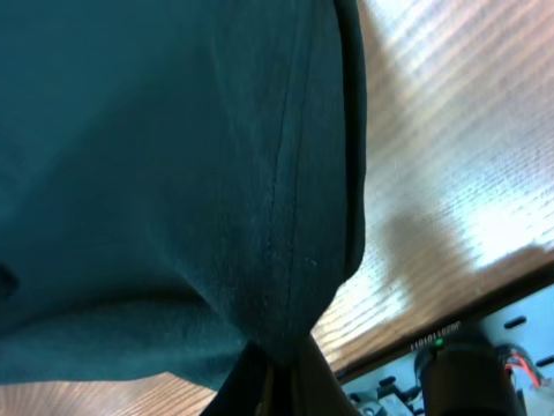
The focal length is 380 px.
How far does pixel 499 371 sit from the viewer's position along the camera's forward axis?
26.7 centimetres

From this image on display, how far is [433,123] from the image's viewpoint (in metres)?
0.256

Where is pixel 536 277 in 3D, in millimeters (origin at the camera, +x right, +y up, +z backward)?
(190, -51, -270)

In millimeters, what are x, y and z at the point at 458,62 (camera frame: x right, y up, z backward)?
(118, 94, -240)

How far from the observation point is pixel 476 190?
26.5 cm

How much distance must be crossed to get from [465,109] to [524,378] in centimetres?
20.8

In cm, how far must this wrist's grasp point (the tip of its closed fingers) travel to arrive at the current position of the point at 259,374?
3.0

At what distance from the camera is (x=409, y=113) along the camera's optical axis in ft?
0.847

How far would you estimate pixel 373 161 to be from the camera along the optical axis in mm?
276

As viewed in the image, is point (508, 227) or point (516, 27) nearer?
point (516, 27)

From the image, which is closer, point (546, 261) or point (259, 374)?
point (259, 374)

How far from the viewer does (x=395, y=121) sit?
0.861 feet

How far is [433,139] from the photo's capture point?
260 millimetres

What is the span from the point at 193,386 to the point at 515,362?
31.3 centimetres

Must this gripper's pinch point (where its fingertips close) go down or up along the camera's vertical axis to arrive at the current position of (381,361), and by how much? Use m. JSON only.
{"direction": "down", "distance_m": 0.086}

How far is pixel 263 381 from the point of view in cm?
6.4

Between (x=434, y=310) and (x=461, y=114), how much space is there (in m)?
0.147

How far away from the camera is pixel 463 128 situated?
253 millimetres

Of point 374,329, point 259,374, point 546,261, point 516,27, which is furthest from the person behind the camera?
point 374,329

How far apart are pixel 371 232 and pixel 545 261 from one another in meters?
0.127

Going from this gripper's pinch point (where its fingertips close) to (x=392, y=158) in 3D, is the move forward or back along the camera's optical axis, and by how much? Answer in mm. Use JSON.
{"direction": "forward", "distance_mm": 177}

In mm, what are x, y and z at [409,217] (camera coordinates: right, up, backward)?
(101, -7, -285)

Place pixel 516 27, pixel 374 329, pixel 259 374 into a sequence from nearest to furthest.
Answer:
pixel 259 374
pixel 516 27
pixel 374 329

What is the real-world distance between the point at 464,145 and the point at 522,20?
0.080 metres

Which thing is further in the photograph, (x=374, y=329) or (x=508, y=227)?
(x=374, y=329)

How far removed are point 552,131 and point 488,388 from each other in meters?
0.175

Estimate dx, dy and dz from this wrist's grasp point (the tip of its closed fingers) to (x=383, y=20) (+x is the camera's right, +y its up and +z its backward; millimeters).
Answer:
(69, 157, -146)
